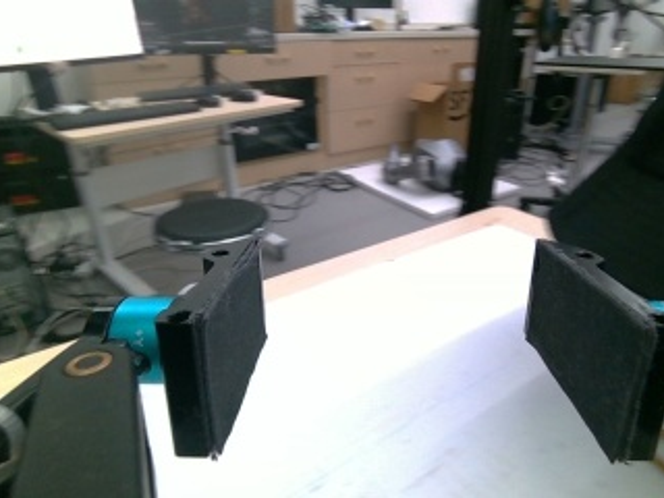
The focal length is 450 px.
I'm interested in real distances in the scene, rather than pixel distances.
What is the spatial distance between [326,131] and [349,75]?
38.9 centimetres

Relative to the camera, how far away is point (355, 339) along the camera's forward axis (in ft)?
1.40

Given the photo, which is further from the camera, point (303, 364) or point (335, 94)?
point (335, 94)

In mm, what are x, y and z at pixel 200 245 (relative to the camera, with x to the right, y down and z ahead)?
(-331, -8, 1148)

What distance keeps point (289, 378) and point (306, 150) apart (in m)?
2.74

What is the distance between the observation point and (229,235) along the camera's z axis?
1177 mm

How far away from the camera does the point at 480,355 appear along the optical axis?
0.40 meters

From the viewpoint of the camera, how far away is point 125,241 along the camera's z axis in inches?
81.82

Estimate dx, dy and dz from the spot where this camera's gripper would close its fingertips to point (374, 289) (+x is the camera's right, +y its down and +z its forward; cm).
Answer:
(3.4, 4.0, 40.6)

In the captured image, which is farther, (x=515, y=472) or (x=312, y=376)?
(x=312, y=376)

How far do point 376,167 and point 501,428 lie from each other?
2.88m

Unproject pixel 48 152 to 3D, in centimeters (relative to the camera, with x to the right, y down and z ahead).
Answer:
(-140.0, -47.8, 226.5)

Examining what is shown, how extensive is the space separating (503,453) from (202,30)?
5.887ft

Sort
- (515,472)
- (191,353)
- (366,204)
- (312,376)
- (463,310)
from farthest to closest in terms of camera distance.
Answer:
(366,204), (463,310), (312,376), (515,472), (191,353)

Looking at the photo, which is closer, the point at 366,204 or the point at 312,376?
the point at 312,376

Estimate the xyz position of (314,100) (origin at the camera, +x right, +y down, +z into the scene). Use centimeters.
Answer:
(-11.3, -96.5, 292.3)

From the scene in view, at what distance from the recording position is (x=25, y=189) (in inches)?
90.41

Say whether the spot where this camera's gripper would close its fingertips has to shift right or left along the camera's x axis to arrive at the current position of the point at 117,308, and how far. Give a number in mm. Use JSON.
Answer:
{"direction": "left", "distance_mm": 54}

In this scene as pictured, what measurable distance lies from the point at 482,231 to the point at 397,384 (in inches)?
14.60

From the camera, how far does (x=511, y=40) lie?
1.30m

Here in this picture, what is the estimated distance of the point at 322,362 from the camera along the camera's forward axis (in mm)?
393

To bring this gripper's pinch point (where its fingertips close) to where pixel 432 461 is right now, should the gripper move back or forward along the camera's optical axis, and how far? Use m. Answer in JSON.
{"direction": "forward", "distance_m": 0.185}

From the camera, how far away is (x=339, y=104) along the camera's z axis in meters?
2.95

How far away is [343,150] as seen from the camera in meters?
3.10

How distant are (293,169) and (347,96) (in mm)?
601

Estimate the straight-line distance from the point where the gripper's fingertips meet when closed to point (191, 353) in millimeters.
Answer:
56

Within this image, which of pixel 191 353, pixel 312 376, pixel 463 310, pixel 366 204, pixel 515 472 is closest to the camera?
pixel 191 353
